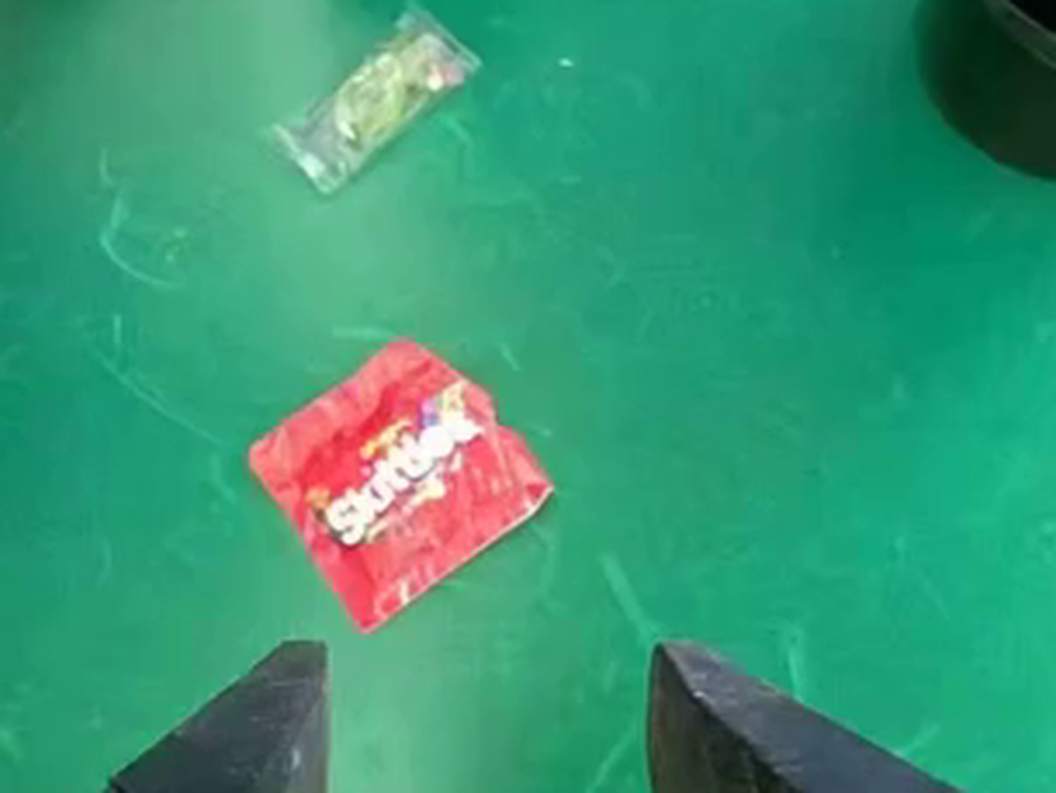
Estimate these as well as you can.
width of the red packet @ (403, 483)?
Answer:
7.6 cm
